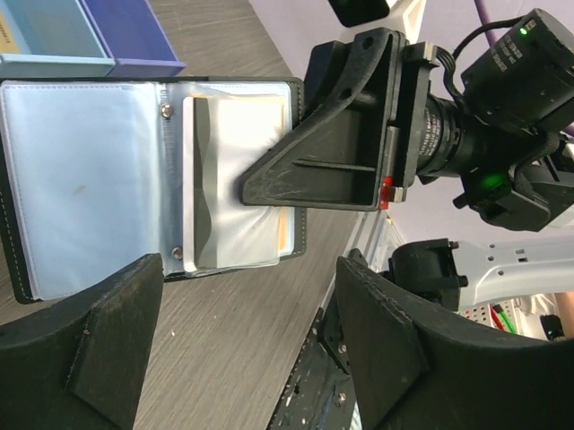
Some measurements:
the surface at column 572, row 258 observed depth ... 42 cm
proximity winner the surface at column 249, row 405 vs the surface at column 406, row 354 ... the surface at column 406, row 354
the surface at column 491, row 219 camera range ... 31 cm
camera-to-surface at column 71, row 382 distance ... 7 cm
the surface at column 275, row 176 z distance from camera ... 20 cm
